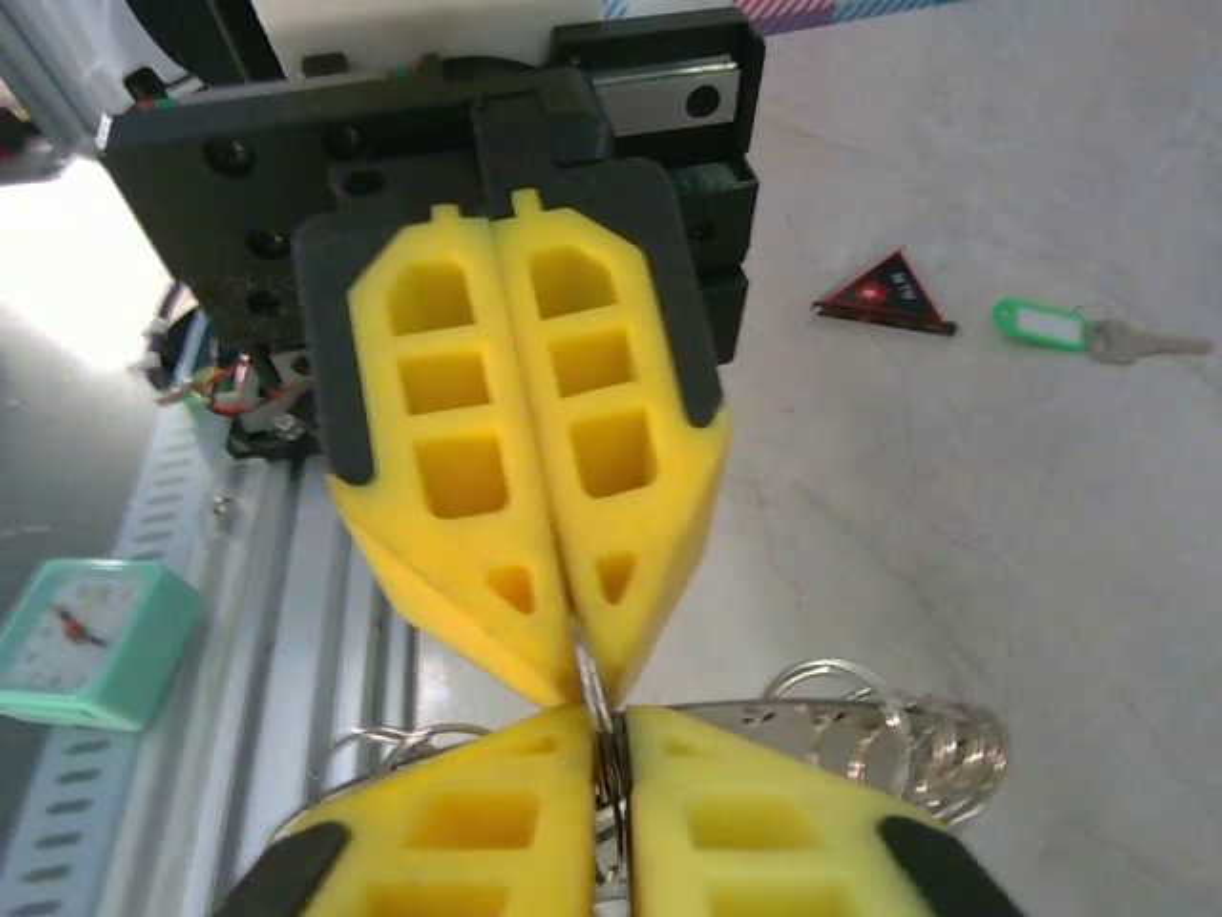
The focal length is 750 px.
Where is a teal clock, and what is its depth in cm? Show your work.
Location: (96, 635)
Endpoints: (96, 726), (102, 562)
Span in pixels = √((102 − 96)² + (726 − 562)²) = 164 px
True span ≈ 6.6 cm
Distance = focal length × true span ÷ span in pixels = 750 × 6.6 ÷ 164 = 30.2 cm
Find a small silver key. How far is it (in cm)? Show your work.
Location: (1114, 339)
Endpoints: (1089, 341), (1207, 341)
Span in pixels = 1207 − 1089 = 118 px
True span ≈ 5.1 cm
Distance = focal length × true span ÷ span in pixels = 750 × 5.1 ÷ 118 = 32.4 cm
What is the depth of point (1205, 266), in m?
0.374
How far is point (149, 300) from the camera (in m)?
0.468
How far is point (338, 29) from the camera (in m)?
0.123
